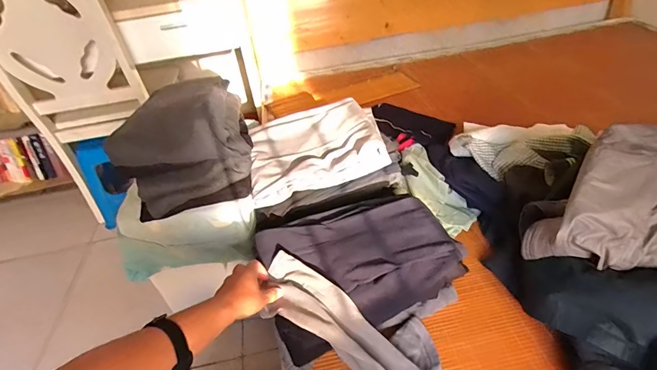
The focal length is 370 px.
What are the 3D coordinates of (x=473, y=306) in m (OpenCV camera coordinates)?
(0.284, 0.237, 0.717)

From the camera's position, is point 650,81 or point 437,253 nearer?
point 437,253

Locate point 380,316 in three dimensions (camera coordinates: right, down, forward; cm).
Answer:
(9.3, 23.6, 65.7)

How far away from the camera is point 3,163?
1570 millimetres

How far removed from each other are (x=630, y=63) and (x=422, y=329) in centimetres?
147.1

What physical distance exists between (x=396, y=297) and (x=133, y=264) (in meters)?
0.653

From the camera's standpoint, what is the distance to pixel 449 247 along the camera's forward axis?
0.698 meters

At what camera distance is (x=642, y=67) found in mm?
1399

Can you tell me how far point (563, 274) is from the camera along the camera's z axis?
1.995 ft

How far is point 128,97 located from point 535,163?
1295 mm

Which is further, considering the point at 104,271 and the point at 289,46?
the point at 289,46

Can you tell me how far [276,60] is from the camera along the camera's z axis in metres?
1.766

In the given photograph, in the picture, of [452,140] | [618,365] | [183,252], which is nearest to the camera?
[618,365]

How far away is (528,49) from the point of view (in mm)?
1645

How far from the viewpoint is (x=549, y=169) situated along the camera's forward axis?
0.839 metres

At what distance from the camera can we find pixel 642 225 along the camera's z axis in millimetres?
543

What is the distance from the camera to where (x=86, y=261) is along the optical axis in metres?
1.461

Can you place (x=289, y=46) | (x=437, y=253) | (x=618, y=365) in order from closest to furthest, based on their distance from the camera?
(x=618, y=365), (x=437, y=253), (x=289, y=46)

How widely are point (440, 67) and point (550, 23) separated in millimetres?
738

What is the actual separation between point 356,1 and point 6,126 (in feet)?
5.060

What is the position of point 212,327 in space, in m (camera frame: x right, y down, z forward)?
(-0.160, 0.197, 0.507)

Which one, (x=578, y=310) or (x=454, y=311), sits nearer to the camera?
(x=578, y=310)

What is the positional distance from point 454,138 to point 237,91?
46.79 inches
